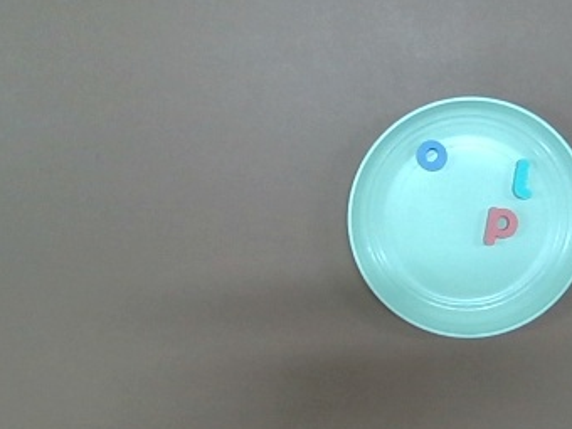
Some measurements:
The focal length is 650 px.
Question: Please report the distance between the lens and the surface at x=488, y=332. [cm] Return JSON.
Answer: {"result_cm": 52.2}

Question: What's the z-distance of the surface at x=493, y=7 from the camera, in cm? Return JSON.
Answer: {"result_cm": 51.7}

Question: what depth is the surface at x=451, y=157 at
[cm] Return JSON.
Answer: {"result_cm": 52.9}

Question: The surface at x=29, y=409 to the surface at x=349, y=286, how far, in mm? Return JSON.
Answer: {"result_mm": 310}

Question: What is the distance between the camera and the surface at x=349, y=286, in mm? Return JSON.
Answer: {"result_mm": 562}

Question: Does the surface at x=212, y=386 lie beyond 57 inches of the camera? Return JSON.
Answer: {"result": false}

